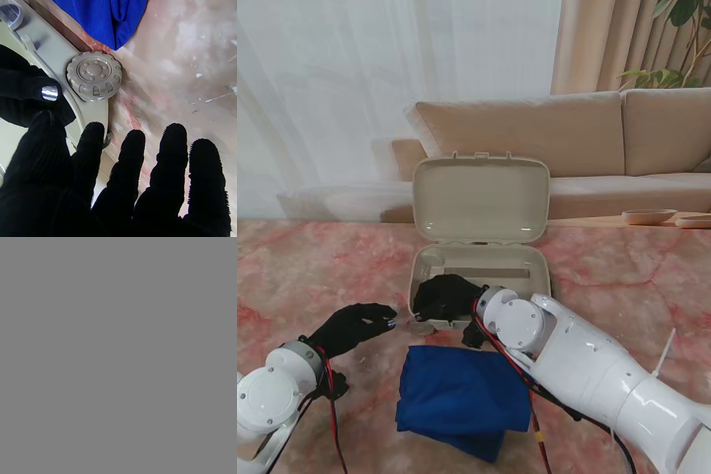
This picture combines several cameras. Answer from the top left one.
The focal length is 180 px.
How wide should I open the fingers to get around the round ridged wheel @ (93,75)?
[A] 0.06 meters [B] 0.23 meters [C] 0.03 meters [D] 0.11 meters
A
